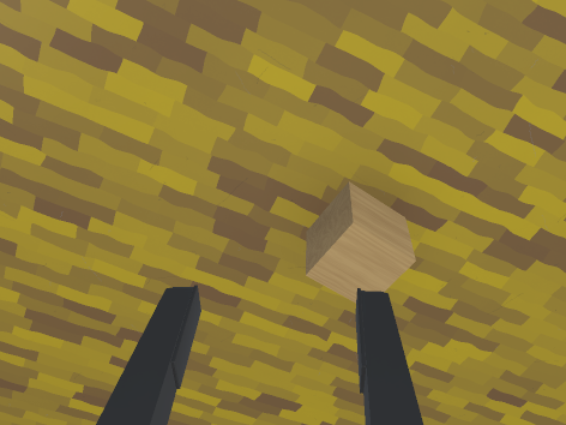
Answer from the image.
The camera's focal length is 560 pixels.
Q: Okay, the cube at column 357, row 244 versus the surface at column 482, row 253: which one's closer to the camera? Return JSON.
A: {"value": "cube at column 357, row 244"}
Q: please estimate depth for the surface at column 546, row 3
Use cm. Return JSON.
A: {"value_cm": 22.0}
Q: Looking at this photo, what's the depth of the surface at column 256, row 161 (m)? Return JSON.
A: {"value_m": 0.264}
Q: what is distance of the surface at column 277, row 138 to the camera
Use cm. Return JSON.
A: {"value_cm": 25.7}
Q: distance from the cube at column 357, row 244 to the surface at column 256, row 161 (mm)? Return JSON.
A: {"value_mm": 62}
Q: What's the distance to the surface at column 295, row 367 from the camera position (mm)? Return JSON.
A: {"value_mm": 338}
